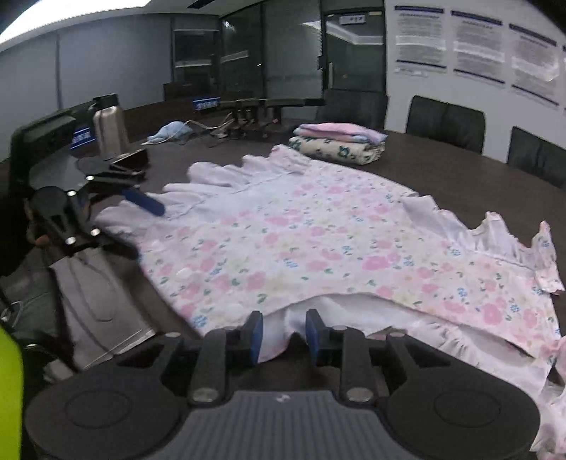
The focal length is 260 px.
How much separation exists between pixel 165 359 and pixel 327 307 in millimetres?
115

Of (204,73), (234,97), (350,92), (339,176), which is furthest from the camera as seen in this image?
(204,73)

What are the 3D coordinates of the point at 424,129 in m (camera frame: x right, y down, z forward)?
(0.820, -0.744, 1.265)

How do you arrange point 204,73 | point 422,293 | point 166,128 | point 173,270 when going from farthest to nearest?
point 204,73 → point 166,128 → point 173,270 → point 422,293

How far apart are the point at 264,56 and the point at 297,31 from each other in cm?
76.3

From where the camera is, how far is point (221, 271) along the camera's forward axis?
221 mm

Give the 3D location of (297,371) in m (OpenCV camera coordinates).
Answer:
(0.008, 0.069, 0.149)

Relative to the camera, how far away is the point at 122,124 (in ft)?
2.642

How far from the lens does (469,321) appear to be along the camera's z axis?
163 mm

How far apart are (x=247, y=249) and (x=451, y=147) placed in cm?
98.9

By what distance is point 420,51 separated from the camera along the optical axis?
2.057 metres

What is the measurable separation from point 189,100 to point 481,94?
10.000 feet

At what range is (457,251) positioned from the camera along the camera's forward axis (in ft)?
0.780

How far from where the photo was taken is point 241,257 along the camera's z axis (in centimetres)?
23.6

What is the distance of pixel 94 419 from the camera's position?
1.55 inches

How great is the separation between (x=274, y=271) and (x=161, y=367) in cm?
15.6

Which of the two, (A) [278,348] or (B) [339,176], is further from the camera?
(B) [339,176]

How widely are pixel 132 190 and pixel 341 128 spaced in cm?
40.8

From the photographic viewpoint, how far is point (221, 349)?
3.11 inches

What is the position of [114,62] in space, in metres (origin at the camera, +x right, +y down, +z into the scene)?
(-2.450, -2.804, 2.434)

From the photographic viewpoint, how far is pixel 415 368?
2.52 inches

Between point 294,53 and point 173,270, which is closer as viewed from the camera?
point 173,270

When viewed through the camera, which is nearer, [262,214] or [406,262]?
[406,262]
